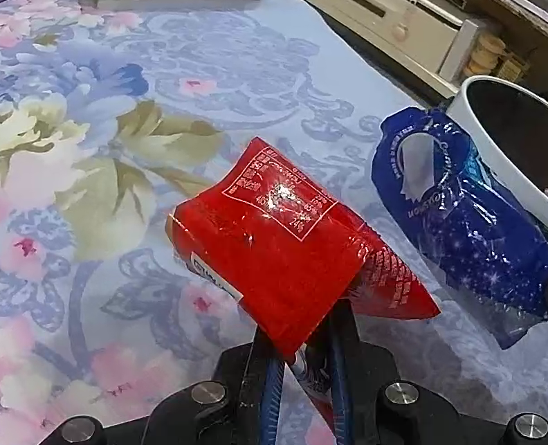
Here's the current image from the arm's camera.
The spot at (102, 253) — depth in centimetres? Roughly is fine. around 18 cm
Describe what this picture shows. A black gripper holds a crumpled red wrapper over a blue floral cloth, with a shiny dark blue wrapper beside a white round container on the right.
Distance from camera: which is greater, the spot at (517, 432) or the red snack wrapper @ (279, 248)? the red snack wrapper @ (279, 248)
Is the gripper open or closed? The gripper's fingers are closed together on something.
Depth reading at the spot at (133, 389) in centimetres? Roughly is fine. around 15 cm
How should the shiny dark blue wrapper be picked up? Pinch a crumpled fold of it gently, since it looks light and flexible, and avoid bumping the white container next to it.
